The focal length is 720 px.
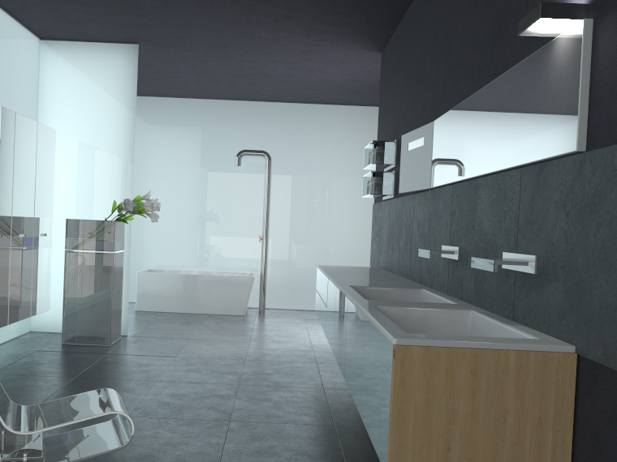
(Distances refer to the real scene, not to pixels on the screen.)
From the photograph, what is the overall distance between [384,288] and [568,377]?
2.65 metres

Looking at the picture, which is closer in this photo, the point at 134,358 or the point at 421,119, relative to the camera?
the point at 421,119

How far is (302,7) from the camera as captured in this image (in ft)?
24.6

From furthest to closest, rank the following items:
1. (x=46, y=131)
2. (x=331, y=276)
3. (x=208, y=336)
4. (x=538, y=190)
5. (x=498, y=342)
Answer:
(x=208, y=336)
(x=46, y=131)
(x=331, y=276)
(x=538, y=190)
(x=498, y=342)

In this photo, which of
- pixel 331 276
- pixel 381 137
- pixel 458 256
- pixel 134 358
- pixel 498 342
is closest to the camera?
pixel 498 342

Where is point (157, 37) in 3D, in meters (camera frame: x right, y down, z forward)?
(-1.88, -2.40, 8.90)

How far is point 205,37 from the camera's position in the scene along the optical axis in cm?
883

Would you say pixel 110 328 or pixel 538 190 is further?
pixel 110 328

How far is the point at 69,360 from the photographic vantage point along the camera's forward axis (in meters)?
7.48

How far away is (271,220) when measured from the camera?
1311 centimetres

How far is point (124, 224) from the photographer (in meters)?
8.94

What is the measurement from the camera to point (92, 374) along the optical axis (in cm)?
684

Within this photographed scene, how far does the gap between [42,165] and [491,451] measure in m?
6.76

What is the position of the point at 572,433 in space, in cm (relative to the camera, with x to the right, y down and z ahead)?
(106, 82, 293)

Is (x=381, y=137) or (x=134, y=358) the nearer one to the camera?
(x=134, y=358)

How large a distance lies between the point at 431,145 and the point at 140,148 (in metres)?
8.33

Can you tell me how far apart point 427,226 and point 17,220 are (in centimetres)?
436

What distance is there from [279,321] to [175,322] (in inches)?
67.7

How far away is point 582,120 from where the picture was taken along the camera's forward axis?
2.95 meters

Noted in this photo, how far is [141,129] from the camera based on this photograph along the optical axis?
13.0 m

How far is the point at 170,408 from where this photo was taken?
575cm

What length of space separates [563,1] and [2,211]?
5.70 m

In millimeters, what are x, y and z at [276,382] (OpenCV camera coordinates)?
(-310, 1470, 6909)
